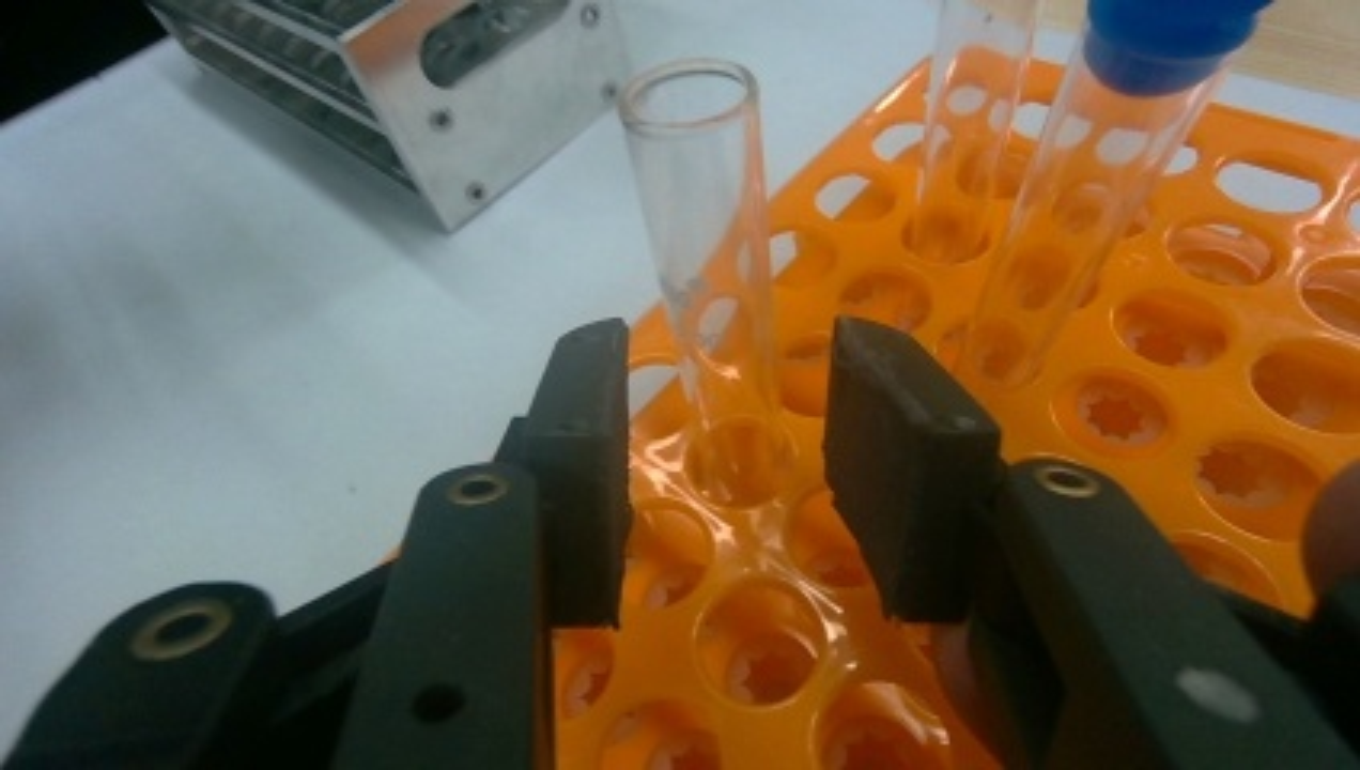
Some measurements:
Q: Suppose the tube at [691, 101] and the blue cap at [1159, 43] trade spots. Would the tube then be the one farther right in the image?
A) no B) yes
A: B) yes
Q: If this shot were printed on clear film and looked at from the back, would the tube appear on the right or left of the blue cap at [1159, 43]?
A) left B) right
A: B) right
